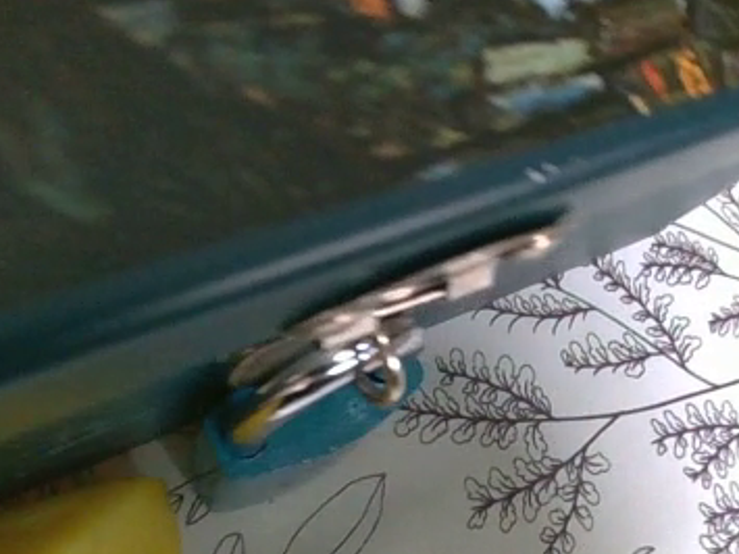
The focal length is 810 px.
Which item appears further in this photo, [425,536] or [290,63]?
[425,536]

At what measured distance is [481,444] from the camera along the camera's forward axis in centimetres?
12.1

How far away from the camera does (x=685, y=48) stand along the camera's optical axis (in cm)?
6.0

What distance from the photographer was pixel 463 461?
4.70 inches

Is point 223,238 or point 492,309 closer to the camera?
point 223,238

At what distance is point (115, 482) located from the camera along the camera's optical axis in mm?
95

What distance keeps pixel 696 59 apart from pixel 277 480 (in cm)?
7.7

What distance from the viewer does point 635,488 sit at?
0.125m

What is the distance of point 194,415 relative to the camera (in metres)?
0.105

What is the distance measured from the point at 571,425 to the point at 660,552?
0.024 m

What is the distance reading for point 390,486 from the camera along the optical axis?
0.115 meters

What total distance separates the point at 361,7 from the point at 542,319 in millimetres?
84

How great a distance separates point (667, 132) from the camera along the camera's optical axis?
59 millimetres

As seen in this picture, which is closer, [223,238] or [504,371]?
[223,238]

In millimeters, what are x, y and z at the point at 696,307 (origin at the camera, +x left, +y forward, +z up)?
(-58, 139, -6)

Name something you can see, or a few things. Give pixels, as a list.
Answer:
- padlock (311, 430)
- tin box (236, 23)

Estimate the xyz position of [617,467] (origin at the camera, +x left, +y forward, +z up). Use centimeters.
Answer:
(-3.9, 12.6, -3.0)

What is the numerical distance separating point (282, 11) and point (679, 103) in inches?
1.19
